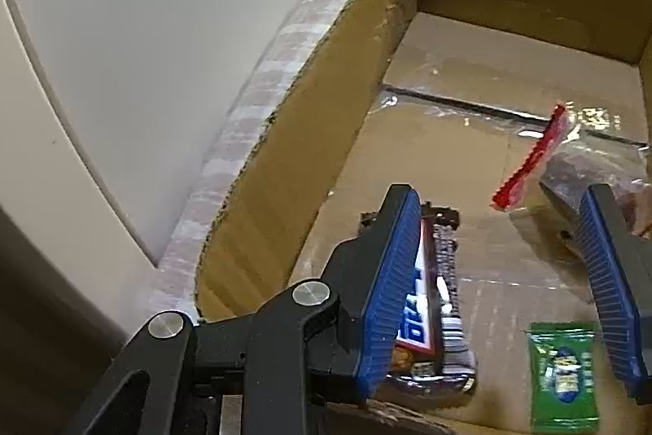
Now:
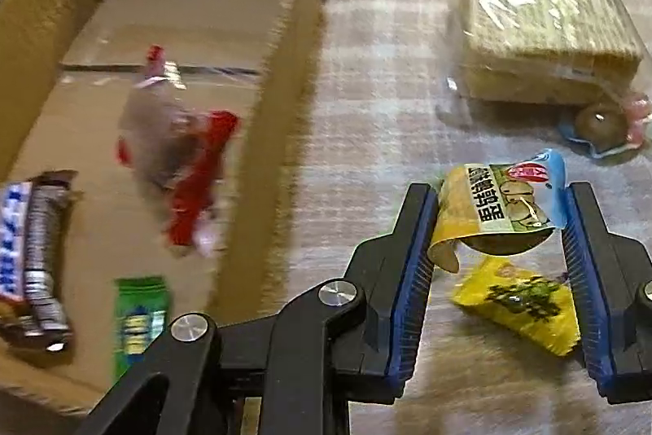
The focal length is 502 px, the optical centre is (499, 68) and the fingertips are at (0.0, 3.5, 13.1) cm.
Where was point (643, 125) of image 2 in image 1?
out of view
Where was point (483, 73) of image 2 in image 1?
out of view
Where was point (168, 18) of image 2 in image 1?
[499, 62]
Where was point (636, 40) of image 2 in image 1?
out of view
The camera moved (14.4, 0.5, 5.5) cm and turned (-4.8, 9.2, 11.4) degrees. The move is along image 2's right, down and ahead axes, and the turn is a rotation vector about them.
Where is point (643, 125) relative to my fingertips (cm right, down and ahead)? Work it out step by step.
Match in image 1: out of view, so can't triangulate
Depth by eye ≈ 23.2 cm
Right of the camera ≈ 6.9 cm
Down from the camera ≈ 2.7 cm
Offset = (right, down, depth) − fingertips = (6.9, 2.7, 23.2) − (0.0, 3.5, 13.1) = (6.9, -0.8, 10.1) cm
Between the fingers? no
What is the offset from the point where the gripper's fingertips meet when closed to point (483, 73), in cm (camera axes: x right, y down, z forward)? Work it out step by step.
Match in image 1: out of view, so can't triangulate
Depth by eye ≈ 22.0 cm
Right of the camera = (x − centre x) × depth / focal length = (483 − 499) × 22.0 / 502 = -0.7 cm
Down from the camera = (y − centre y) × depth / focal length = (73 − 68) × 22.0 / 502 = 0.2 cm
Offset = (right, down, depth) − fingertips = (-0.7, 0.2, 22.0) − (0.0, 3.5, 13.1) = (-0.7, -3.3, 8.9) cm
Between the fingers? no
